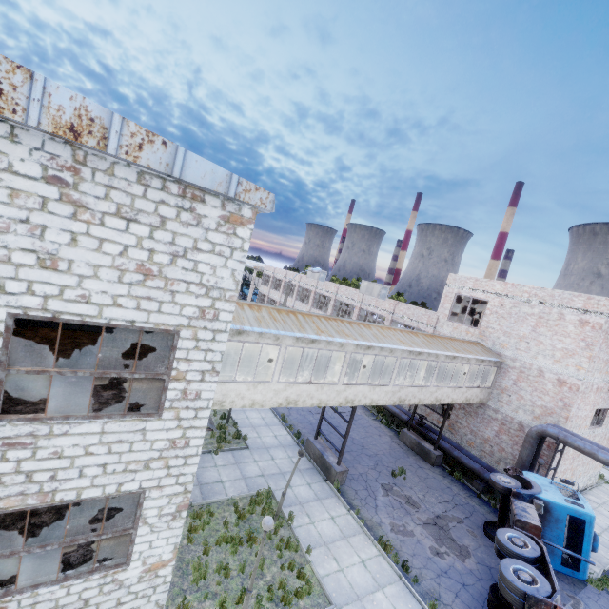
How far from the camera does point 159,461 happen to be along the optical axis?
7273 millimetres

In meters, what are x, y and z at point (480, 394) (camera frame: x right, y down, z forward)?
(11.14, 5.71, 19.33)

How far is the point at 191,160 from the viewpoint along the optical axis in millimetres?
5918

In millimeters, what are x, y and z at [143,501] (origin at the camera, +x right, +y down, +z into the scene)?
(-3888, 4759, 7340)

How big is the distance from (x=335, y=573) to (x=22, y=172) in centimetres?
1406

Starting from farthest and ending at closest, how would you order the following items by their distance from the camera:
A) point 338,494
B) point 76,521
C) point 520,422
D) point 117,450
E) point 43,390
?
1. point 520,422
2. point 338,494
3. point 76,521
4. point 43,390
5. point 117,450

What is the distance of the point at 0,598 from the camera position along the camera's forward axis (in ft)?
20.7

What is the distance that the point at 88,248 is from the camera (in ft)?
18.6

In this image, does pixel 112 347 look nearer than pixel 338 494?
Yes

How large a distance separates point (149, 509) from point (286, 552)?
611 cm

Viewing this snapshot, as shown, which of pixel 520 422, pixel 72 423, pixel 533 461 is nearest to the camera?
pixel 72 423

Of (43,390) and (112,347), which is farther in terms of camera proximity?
(112,347)

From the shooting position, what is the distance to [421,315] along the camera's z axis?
2545 centimetres

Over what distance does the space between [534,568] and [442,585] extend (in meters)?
3.47

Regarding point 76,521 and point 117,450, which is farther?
point 76,521

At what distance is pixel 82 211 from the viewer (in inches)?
217

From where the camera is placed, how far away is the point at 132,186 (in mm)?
5801

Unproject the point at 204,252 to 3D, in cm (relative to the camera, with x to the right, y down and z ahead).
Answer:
(-221, -114, 670)

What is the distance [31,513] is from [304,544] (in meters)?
9.09

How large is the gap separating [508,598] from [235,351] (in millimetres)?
12401

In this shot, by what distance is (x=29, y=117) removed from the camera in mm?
4707

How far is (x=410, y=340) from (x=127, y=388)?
12705 mm

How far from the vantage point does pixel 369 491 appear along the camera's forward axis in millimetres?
15336
